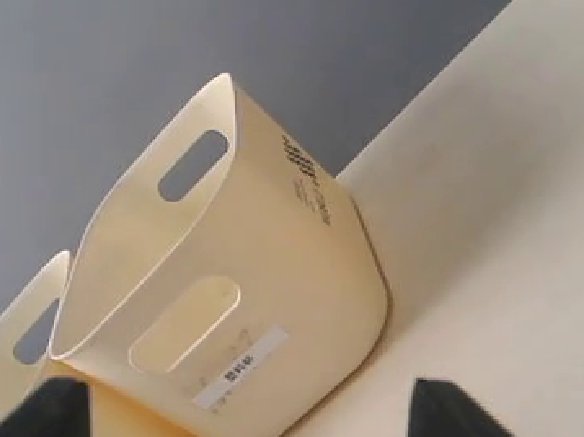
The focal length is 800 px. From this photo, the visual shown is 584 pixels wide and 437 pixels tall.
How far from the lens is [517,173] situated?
49.1 centimetres

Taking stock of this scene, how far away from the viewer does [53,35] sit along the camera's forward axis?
91.0 centimetres

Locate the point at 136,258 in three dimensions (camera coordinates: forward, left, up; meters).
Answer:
(0.642, 0.126, -0.032)

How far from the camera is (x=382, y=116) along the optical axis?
99.6 centimetres

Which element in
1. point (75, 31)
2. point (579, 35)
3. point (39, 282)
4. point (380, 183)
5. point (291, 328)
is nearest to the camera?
point (291, 328)

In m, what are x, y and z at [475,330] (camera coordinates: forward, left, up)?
(0.430, -0.097, -0.059)

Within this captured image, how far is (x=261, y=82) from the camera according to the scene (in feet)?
3.160

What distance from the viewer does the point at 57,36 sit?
912mm

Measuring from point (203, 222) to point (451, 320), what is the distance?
14.8cm

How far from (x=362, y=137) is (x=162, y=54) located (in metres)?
0.267

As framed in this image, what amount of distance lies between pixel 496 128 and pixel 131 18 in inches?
20.37

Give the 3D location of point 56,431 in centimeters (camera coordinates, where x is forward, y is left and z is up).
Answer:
(9.8, 2.9, -2.6)

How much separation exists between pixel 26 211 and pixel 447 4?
57.3 cm

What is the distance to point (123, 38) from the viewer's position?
3.021ft

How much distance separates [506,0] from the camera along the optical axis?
37.20 inches

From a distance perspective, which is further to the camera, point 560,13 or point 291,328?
point 560,13

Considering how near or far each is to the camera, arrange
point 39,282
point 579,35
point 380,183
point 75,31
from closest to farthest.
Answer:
1. point 579,35
2. point 380,183
3. point 39,282
4. point 75,31

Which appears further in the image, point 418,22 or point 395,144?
point 418,22

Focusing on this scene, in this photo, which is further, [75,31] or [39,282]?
[75,31]

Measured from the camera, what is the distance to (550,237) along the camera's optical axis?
431 millimetres

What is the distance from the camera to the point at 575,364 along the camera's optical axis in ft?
1.195

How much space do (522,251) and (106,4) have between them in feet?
2.051

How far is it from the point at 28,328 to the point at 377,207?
326mm
